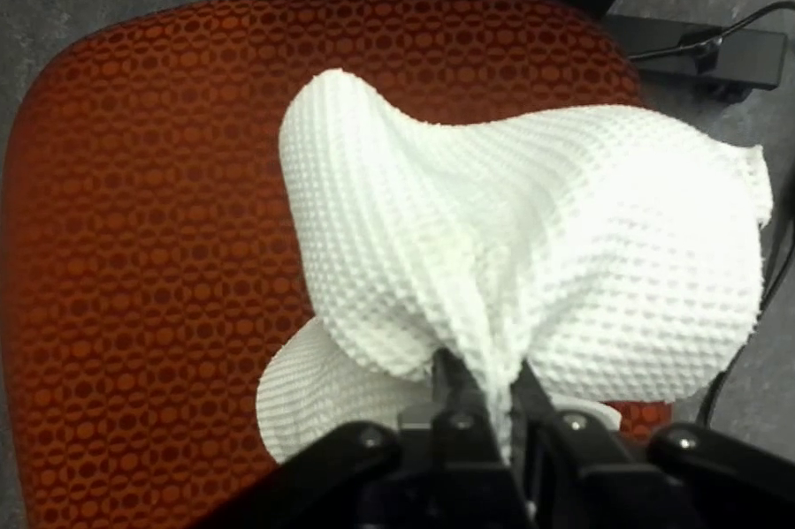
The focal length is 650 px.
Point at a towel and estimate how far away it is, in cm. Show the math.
Position in the image: (612, 240)
Endpoints: (303, 265), (759, 304)
Apparent size = sqrt((759 - 303)^2 + (304 - 265)^2) = 458 px
Actual size: about 11.6 cm
Distance = focal length * actual size / apparent size = 650 * 11.6 / 458 = 16.5 cm
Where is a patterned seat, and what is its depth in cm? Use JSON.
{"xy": [144, 256], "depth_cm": 46.9}
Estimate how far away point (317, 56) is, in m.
0.493
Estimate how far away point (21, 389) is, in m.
0.473
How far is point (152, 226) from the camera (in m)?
0.470
